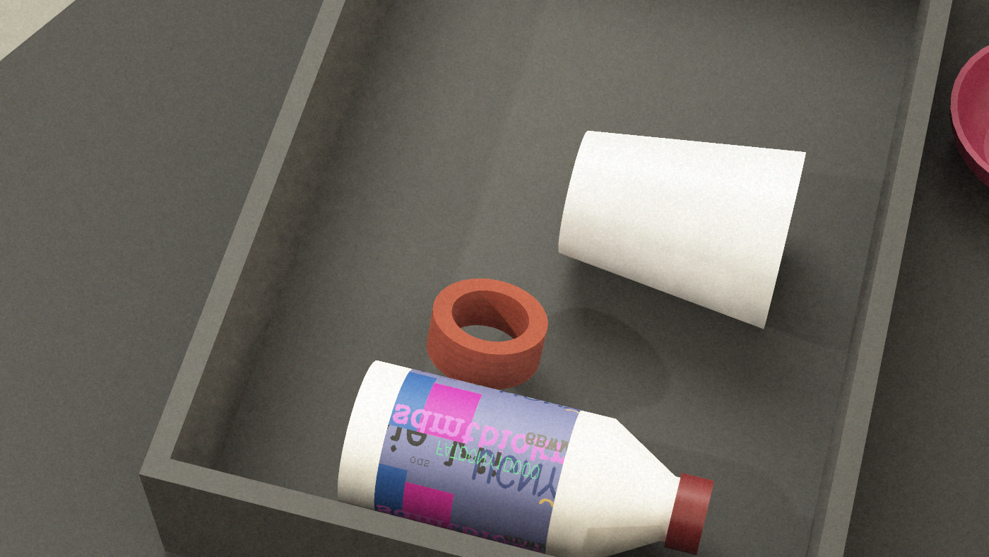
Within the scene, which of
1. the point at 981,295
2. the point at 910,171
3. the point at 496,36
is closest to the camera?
the point at 910,171

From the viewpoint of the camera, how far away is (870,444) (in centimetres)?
85.7

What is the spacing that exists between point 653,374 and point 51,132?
29.6 cm

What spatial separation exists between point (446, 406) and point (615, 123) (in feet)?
0.645

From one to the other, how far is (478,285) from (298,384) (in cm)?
8.9

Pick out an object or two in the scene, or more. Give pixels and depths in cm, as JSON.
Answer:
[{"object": "cup", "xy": [684, 217], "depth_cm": 83.2}]

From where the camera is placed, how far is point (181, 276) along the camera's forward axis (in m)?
0.895

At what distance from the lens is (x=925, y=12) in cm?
89.7

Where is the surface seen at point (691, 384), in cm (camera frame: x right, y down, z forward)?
(8.3, 4.5, 86.7)

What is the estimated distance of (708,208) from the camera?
2.722 ft

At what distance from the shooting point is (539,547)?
79.8 centimetres

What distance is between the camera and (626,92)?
0.942 m

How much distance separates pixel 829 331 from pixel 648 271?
91 millimetres

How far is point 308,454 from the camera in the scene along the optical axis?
849 millimetres

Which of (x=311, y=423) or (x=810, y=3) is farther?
(x=810, y=3)

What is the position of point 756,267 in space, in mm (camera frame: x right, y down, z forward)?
(106, -4, 826)

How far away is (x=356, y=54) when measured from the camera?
0.924 metres

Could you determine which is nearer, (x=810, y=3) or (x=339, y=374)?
(x=339, y=374)
